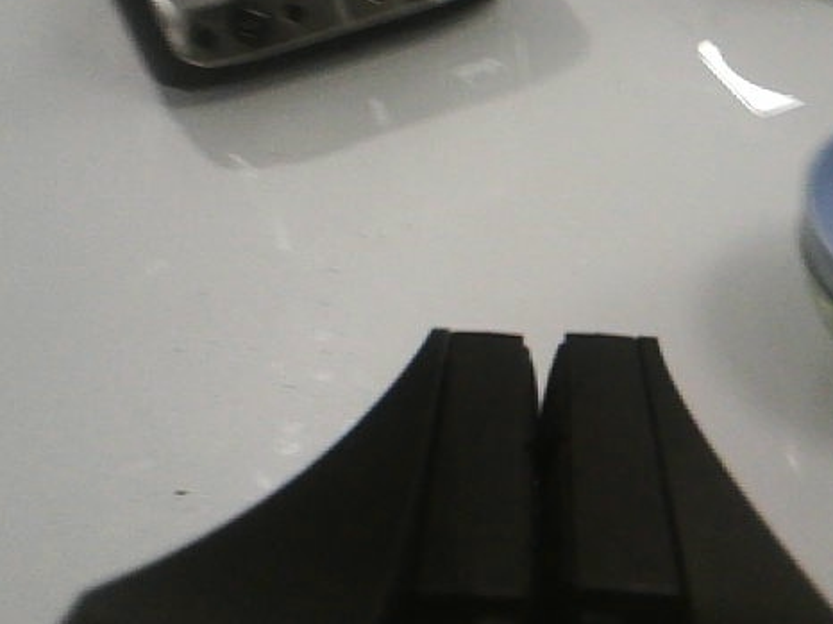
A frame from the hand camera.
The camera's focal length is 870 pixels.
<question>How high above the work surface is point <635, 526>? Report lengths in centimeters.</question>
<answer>26.5</answer>
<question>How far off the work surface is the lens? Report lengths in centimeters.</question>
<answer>34.1</answer>
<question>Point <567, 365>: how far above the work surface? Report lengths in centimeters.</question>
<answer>25.4</answer>
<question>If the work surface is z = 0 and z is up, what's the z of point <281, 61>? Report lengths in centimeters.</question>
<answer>1.9</answer>
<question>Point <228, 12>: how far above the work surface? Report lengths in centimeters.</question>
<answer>6.2</answer>
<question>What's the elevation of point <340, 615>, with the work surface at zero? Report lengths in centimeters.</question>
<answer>28.0</answer>
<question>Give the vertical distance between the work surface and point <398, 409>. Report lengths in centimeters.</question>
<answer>26.2</answer>
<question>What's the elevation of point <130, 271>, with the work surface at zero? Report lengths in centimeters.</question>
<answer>0.0</answer>
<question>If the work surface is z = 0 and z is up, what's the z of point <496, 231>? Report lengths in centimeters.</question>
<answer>0.0</answer>
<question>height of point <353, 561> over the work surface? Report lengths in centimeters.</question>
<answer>27.6</answer>
